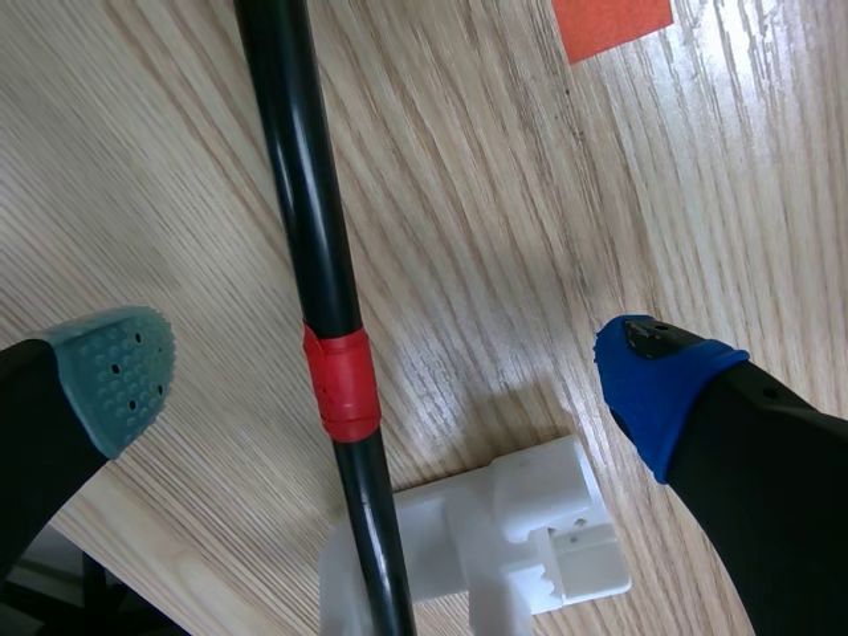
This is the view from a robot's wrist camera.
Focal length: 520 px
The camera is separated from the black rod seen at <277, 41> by 3in.
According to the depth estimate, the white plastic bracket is 6in from the camera.
